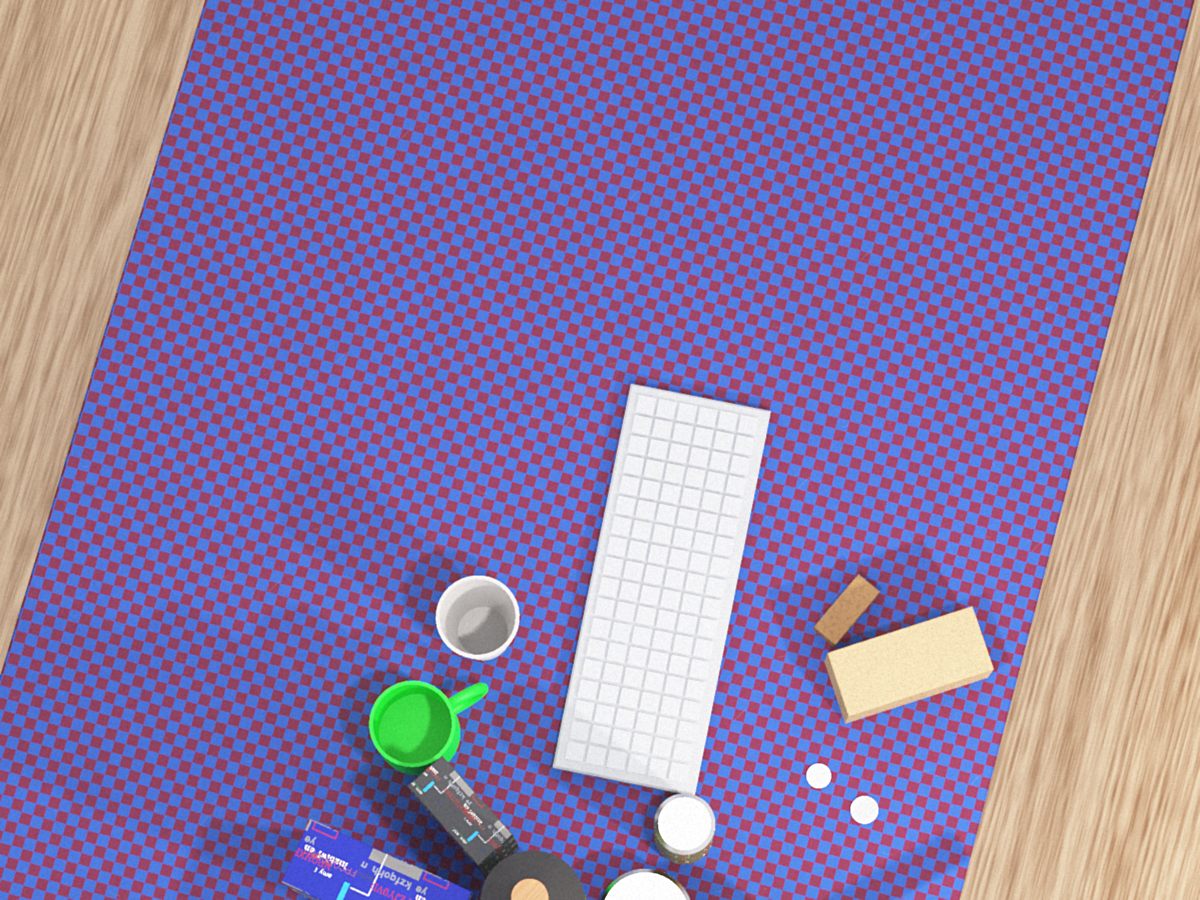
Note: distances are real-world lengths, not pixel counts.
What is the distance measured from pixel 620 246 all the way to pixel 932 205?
11.44 inches

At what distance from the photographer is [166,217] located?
3.703 m

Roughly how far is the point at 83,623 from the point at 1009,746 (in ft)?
3.846

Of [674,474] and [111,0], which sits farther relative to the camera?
[111,0]

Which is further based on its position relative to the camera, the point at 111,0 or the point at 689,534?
the point at 111,0

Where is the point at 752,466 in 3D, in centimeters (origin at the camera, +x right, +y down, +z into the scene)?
(13.9, 1.5, 364.1)

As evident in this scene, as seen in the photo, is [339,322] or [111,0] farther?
[111,0]

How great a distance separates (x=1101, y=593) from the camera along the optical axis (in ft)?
14.372

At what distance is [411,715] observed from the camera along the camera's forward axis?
361.7 cm

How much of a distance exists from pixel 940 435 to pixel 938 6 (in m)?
0.406

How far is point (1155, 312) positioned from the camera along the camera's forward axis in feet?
14.544

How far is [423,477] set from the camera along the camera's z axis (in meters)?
3.658

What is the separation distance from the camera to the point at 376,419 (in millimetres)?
3668

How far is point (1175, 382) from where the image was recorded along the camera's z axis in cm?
441.9

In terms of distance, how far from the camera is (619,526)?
3631 mm

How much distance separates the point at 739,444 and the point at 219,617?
0.498 meters

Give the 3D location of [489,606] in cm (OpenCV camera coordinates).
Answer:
(-10.0, 14.2, 362.8)
